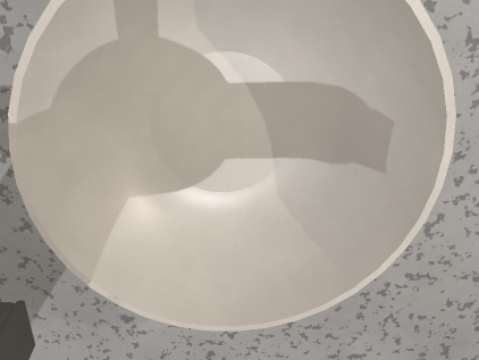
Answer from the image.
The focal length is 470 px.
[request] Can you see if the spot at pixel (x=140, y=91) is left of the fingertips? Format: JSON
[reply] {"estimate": true}
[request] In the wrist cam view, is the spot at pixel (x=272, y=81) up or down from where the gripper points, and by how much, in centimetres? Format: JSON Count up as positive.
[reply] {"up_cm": 2.8}
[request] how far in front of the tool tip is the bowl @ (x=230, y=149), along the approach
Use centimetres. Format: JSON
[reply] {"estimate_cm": 12.6}
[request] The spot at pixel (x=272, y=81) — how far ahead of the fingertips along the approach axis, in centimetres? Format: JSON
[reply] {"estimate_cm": 12.5}
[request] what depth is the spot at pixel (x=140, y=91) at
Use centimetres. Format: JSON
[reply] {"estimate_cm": 20.7}
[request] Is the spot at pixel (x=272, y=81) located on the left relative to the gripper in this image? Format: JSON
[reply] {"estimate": false}
